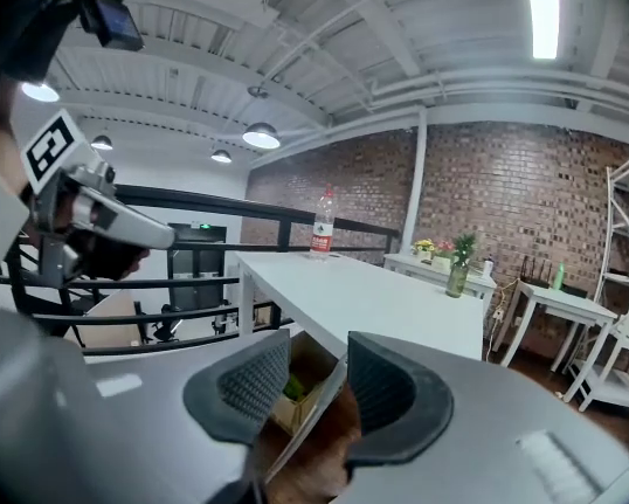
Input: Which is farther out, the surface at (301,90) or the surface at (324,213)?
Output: the surface at (301,90)
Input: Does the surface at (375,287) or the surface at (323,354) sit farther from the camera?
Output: the surface at (323,354)
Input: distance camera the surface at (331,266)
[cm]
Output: about 71.4 cm
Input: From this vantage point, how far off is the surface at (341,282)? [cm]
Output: about 52.4 cm
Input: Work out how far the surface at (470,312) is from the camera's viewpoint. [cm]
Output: about 37.1 cm
